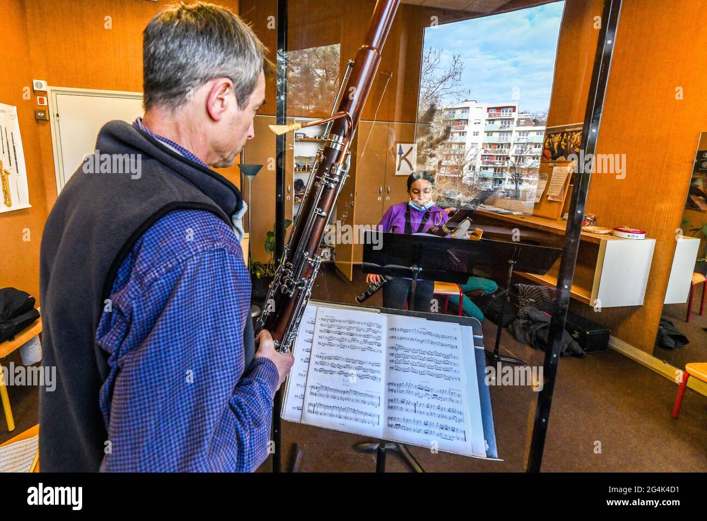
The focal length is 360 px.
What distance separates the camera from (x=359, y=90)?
3.65 feet

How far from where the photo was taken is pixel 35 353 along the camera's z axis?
2570 mm

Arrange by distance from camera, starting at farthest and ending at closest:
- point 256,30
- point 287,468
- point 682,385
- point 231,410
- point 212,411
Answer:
point 256,30
point 682,385
point 287,468
point 231,410
point 212,411

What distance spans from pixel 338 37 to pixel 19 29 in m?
3.15

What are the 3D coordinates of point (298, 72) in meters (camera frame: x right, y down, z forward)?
(-0.33, -1.15, 2.21)

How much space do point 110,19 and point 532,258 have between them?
4.48 metres

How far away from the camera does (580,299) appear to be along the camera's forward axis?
140 inches

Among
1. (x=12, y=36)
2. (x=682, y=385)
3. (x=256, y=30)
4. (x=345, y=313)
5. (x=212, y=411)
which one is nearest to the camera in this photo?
(x=212, y=411)

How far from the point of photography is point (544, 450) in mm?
2252

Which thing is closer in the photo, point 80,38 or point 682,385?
point 682,385

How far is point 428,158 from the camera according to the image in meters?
2.22

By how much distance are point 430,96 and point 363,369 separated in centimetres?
168

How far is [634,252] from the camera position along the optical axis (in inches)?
128

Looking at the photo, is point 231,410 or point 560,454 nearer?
point 231,410

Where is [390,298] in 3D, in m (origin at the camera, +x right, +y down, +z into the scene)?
(0.27, 0.27, 2.59)

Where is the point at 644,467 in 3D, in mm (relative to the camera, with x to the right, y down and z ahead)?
(1679, 1194, 2100)

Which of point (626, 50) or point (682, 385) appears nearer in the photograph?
point (682, 385)

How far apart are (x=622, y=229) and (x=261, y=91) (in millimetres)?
3718

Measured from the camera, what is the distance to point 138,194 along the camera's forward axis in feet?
1.90

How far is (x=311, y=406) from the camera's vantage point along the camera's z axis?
46.4 inches

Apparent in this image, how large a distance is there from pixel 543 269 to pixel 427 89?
1.27 m

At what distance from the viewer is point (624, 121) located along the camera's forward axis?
137 inches

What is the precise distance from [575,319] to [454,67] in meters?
2.87
